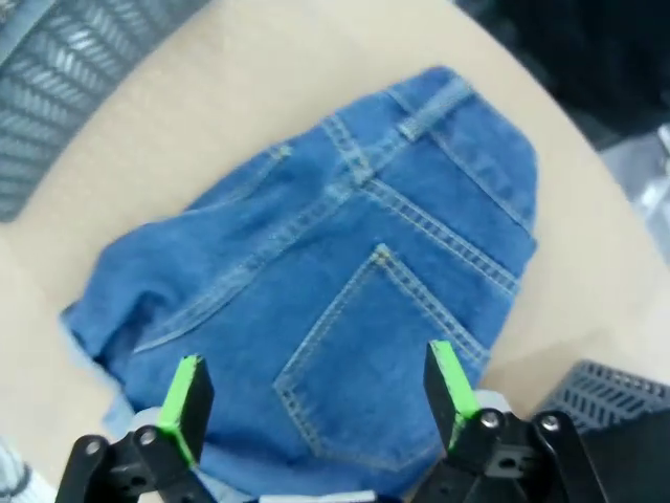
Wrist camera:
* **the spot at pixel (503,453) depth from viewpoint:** 0.084 m
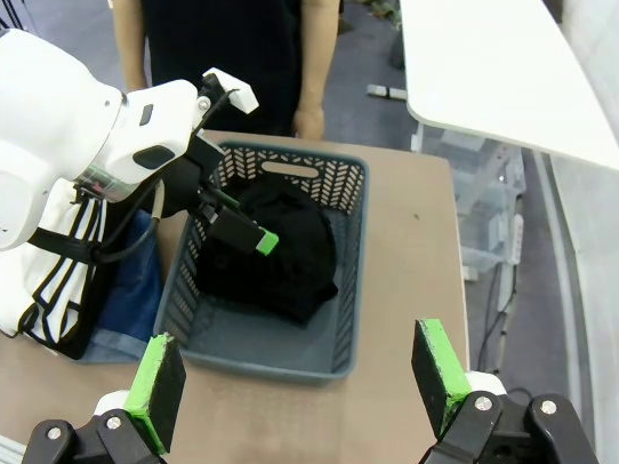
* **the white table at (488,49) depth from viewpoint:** 0.992 m
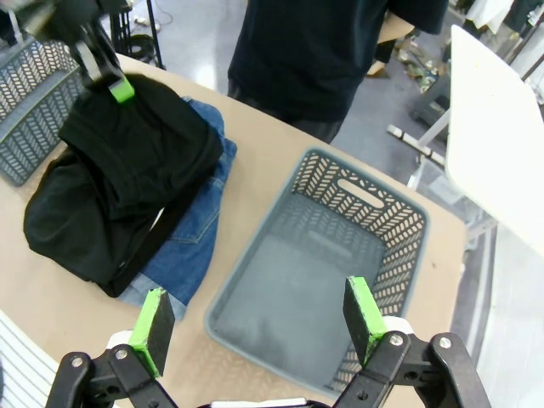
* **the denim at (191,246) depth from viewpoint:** 0.441 m
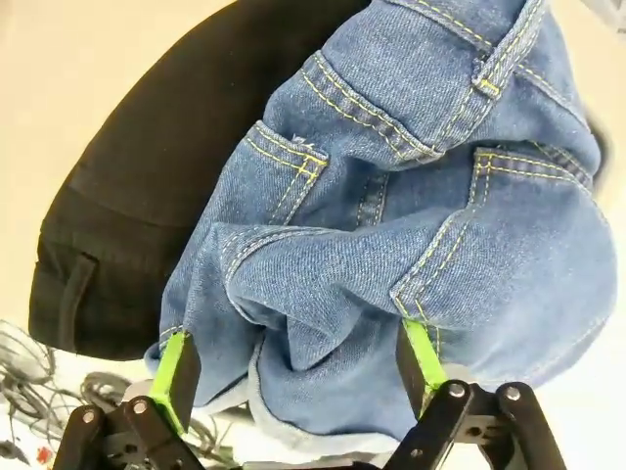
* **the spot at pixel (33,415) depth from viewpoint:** 0.692 m
